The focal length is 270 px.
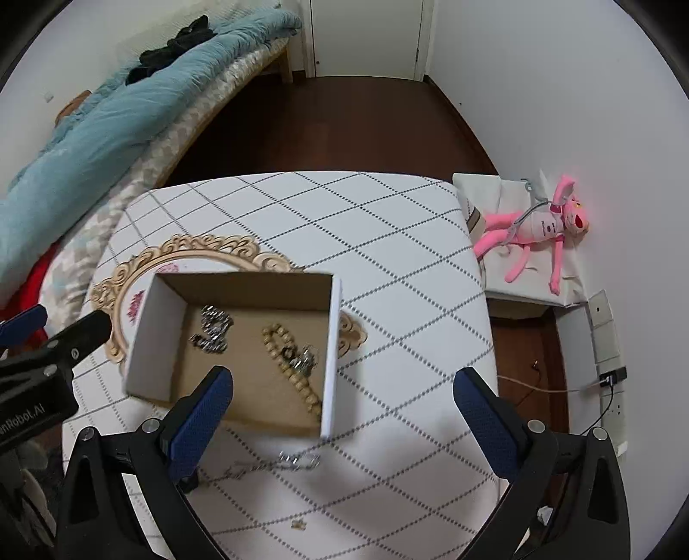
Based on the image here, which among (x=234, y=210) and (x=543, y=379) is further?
(x=543, y=379)

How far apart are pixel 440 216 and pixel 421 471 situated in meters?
0.29

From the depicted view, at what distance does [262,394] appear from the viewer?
228 millimetres

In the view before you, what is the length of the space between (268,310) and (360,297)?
9.6 centimetres

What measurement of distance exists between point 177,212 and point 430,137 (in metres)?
1.29

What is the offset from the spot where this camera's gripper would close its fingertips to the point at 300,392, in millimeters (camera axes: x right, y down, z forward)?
(-36, 48, 84)

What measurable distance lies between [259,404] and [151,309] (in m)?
0.14

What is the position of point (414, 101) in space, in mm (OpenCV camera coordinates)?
(482, -1269, 1380)

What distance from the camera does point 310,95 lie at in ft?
4.60

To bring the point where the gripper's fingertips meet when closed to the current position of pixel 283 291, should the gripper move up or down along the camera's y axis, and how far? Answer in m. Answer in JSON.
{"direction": "up", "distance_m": 0.037}

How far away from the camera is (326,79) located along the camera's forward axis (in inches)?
61.57

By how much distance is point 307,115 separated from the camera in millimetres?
1253

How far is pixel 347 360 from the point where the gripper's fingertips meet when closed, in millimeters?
118

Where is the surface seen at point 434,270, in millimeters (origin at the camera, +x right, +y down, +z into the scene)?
(104, -25, 285)

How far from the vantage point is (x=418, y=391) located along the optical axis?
0.751 ft

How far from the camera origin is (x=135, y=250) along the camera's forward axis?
0.31m

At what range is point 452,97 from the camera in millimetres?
1216

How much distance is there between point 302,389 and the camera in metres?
0.21

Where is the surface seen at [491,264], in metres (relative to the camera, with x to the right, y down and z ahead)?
(0.366, -0.070, 0.577)

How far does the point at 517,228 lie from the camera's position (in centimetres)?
58.7

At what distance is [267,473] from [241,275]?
0.18m

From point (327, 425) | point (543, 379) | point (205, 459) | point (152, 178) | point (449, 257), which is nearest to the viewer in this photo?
point (327, 425)

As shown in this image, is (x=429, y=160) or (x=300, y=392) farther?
(x=429, y=160)

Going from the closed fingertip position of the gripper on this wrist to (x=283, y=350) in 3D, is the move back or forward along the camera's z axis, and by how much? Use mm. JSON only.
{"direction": "forward", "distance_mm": 108}

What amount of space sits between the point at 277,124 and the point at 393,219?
4.250 ft

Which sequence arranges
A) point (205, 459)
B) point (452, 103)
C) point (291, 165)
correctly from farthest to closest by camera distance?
point (452, 103) → point (291, 165) → point (205, 459)

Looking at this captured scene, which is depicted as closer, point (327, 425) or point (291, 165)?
point (327, 425)
